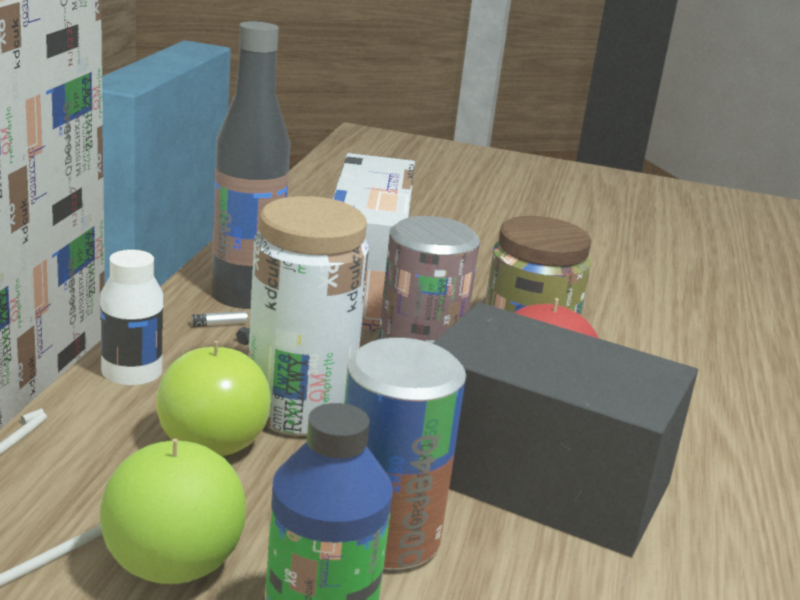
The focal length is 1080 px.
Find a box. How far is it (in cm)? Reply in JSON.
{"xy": [565, 425], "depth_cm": 65.0}
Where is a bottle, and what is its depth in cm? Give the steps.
Location: (329, 513)
Edge pixels: (271, 499), (390, 507)
Apparent size = sqrt((390 - 271)^2 + (507 - 499)^2) = 119 px
Real size ≈ 5.9 cm
Depth = focal length * real size / apparent size = 1080 * 5.9 / 119 = 53.5 cm
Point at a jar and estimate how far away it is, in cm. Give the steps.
Location: (306, 304)
Edge pixels: (300, 435), (314, 197)
Apparent size = sqrt((314 - 300)^2 + (435 - 197)^2) = 238 px
Real size ≈ 16.2 cm
Depth = focal length * real size / apparent size = 1080 * 16.2 / 238 = 73.5 cm
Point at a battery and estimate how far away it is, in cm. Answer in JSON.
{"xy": [218, 319], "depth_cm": 87.3}
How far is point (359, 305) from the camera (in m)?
0.72
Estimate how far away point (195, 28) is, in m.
3.65
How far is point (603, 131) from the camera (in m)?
3.18
